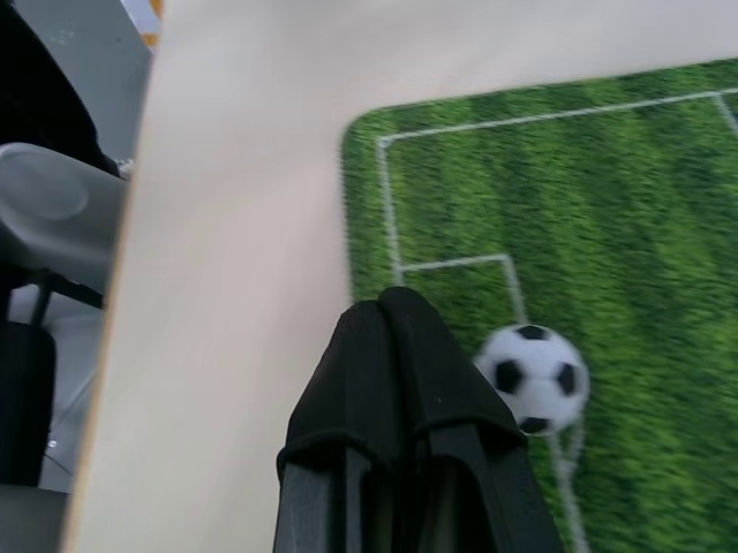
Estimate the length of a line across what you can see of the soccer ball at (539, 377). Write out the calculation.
Actual span ≈ 2.4 cm
Edge pixels: (505, 327), (571, 422)
Span in pixels = sqrt((571 - 505)^2 + (422 - 327)^2) = 116 px
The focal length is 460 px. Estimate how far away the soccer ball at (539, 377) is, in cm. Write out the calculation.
Distance from the camera = focal length * actual span / span in pixels = 460 * 2.4 / 116 = 9.5 cm
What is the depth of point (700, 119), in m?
0.140
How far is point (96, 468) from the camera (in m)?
0.111
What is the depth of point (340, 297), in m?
0.125
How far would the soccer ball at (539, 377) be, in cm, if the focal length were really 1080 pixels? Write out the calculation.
Distance from the camera = focal length * actual span / span in pixels = 1080 * 2.4 / 116 = 22.3 cm
